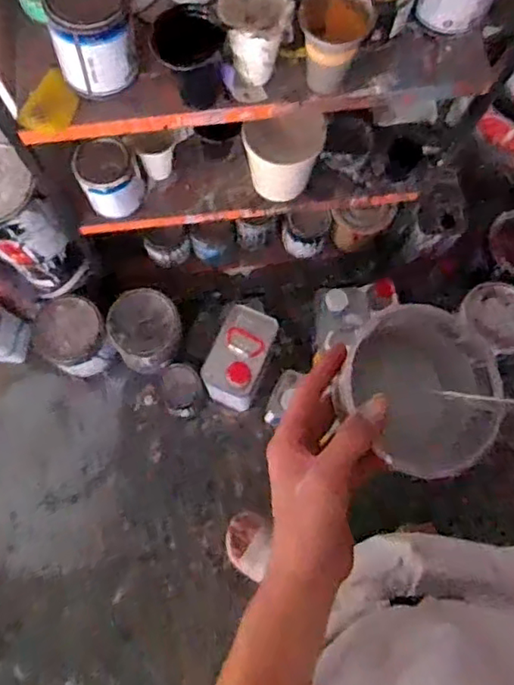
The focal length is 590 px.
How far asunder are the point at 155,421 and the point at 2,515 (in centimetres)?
41.6

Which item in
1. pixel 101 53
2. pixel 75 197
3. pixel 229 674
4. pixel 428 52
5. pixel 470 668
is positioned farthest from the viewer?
pixel 75 197

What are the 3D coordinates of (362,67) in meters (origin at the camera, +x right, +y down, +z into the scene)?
(0.143, -0.373, 0.787)

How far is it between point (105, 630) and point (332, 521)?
1200 mm

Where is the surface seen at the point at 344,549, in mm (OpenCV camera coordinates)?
(57, 136, 408)

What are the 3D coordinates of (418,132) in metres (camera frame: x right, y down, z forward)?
(0.288, -0.378, 1.056)

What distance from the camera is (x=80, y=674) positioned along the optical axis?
1.36 metres

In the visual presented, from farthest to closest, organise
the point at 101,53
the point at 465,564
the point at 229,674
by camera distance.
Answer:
the point at 101,53 → the point at 465,564 → the point at 229,674

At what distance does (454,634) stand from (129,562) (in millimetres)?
1166

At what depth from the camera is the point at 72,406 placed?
1434 millimetres

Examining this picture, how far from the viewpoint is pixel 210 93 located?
2.606 feet

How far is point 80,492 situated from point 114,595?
245 millimetres

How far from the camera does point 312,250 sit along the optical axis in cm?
136.6

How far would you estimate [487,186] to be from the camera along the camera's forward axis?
1.34 meters

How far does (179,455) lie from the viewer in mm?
1443

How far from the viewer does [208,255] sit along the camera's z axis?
1.36 m

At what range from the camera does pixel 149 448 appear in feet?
4.74

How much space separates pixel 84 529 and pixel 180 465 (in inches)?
10.71

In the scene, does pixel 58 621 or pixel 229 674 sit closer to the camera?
pixel 229 674

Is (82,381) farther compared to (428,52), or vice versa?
(82,381)

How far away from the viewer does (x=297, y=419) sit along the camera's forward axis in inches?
17.24

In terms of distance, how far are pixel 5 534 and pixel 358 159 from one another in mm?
1143
